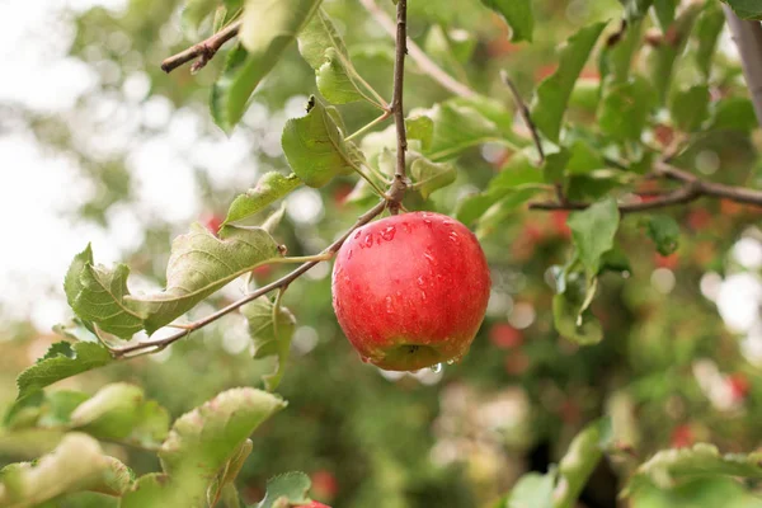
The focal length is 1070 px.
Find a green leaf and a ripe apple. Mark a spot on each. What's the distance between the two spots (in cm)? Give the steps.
Green leaf: pixel (203, 269), depth: about 49.7 cm
Ripe apple: pixel (410, 290), depth: about 50.2 cm
Offset across the image: about 9.7 cm
Depth offset = 50.2 - 49.7 = 0.5 cm
Distance = sqrt(offset across the image^2 + depth offset^2) = sqrt(9.7^2 + 0.5^2) = 9.7 cm
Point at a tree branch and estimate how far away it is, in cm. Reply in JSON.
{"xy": [244, 300], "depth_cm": 51.5}
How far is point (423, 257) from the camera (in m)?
0.503
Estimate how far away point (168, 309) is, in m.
0.490
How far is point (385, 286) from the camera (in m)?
0.503
